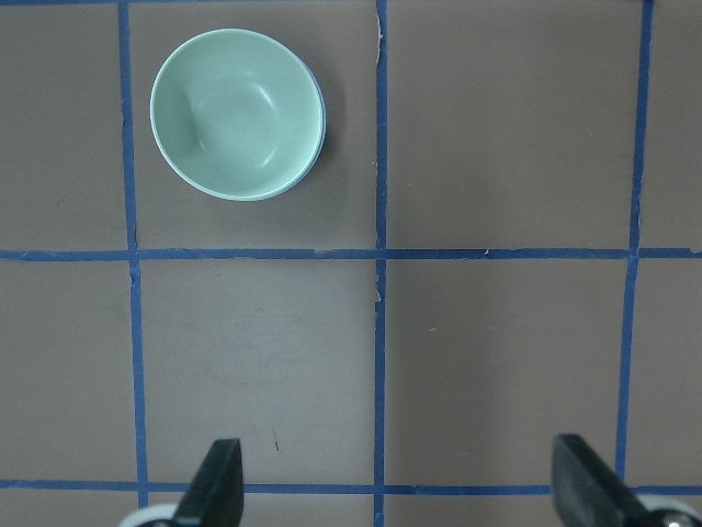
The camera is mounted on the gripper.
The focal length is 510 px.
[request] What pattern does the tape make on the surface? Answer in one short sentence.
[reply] The tape forms a grid of crossing lines.
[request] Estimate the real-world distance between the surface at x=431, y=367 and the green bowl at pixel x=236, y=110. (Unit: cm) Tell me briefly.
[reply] approx 30.5 centimetres
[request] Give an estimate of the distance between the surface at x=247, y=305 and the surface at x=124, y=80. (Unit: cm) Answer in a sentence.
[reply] It's about 24.2 centimetres.
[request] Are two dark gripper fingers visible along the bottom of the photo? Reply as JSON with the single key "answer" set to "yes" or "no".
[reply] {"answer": "yes"}
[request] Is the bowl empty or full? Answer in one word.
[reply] Empty
